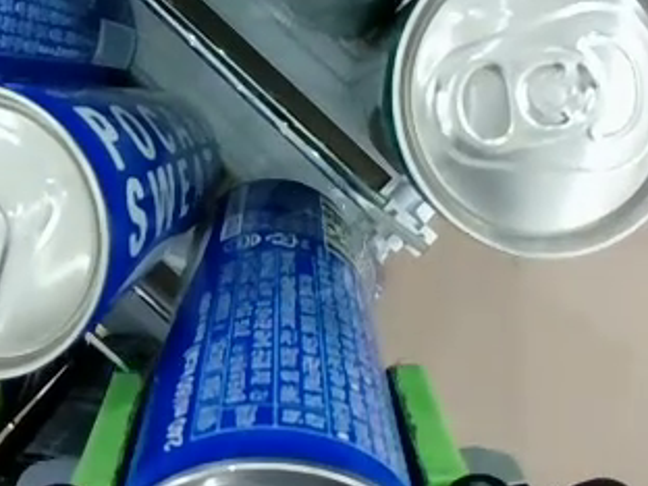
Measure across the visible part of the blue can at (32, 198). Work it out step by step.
Real span ≈ 4.9 cm
Edge pixels: (26, 372), (37, 88)
Apparent span = sqrt((37 - 26)^2 + (372 - 88)^2) = 284 px
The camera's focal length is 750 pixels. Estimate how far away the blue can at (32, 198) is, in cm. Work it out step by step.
Distance from the camera = focal length * real span / apparent span = 750 * 4.9 / 284 = 12.9 cm
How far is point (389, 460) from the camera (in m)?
0.109
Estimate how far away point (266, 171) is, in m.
0.248
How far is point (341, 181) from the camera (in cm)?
25.1
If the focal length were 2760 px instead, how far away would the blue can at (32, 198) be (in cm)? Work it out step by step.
Distance from the camera = focal length * real span / apparent span = 2760 * 4.9 / 284 = 47.6 cm
